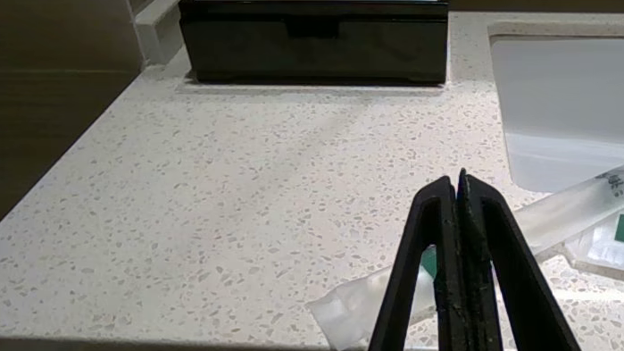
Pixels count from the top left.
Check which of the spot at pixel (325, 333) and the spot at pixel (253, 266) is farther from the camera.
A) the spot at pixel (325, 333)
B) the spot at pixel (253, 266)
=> B
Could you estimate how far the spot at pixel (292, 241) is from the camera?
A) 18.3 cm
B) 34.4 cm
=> B
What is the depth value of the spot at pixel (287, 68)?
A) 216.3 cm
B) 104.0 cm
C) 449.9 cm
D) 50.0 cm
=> D
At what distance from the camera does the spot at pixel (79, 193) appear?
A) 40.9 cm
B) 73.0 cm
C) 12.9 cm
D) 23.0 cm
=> A
